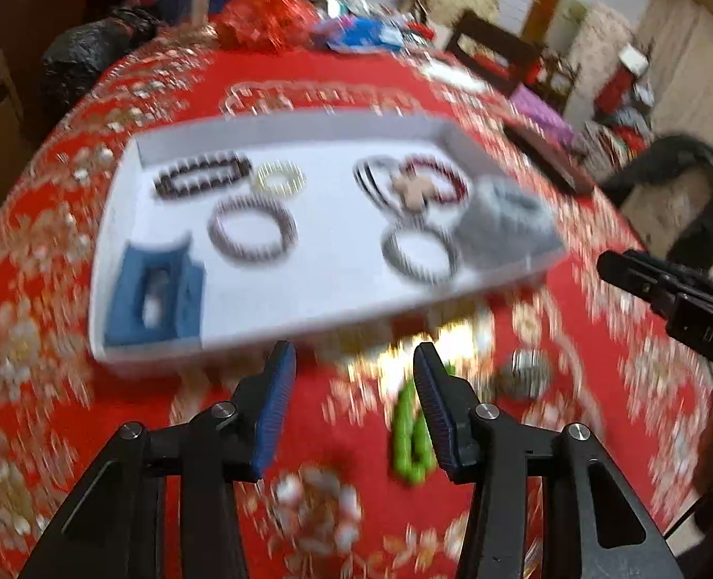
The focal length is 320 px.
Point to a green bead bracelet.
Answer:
[412,442]

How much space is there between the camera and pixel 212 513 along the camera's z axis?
4.7 centimetres

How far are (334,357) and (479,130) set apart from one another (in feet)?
1.312

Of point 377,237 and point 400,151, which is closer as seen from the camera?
point 377,237

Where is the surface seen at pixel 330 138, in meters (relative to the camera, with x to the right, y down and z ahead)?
(-0.026, -0.151, 0.296)

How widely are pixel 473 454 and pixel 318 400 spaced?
0.107 metres

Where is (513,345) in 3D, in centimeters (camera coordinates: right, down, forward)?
(11.0, 4.0, 20.5)

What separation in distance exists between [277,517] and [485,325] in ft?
0.579

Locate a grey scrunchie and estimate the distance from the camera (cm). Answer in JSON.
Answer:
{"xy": [506, 226], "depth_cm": 21.8}

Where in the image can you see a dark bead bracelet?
[201, 176]

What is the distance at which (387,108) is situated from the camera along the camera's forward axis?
0.380 metres

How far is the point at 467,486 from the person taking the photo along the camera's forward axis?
0.481 feet

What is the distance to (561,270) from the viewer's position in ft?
0.864

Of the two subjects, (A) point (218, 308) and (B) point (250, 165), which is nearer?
(A) point (218, 308)

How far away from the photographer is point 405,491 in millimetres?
142

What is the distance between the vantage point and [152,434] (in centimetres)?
7.0

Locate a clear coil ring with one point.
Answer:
(280, 179)

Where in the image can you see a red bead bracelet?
[443, 173]

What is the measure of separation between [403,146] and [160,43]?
0.666m

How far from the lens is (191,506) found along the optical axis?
48mm

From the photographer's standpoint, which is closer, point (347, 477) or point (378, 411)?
point (347, 477)

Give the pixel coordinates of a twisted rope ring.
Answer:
(251,228)

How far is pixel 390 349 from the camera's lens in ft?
0.617
